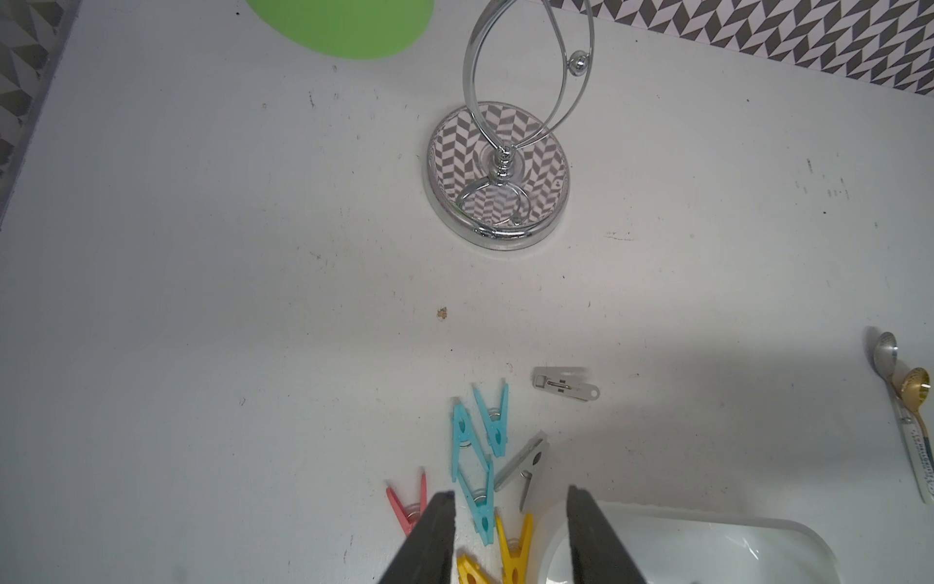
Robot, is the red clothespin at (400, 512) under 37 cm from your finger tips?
yes
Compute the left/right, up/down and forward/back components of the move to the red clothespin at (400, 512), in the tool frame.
left: 6.7 cm, down: 15.8 cm, forward: 9.6 cm
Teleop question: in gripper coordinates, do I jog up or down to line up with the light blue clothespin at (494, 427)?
down
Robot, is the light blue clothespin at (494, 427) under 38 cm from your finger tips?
yes
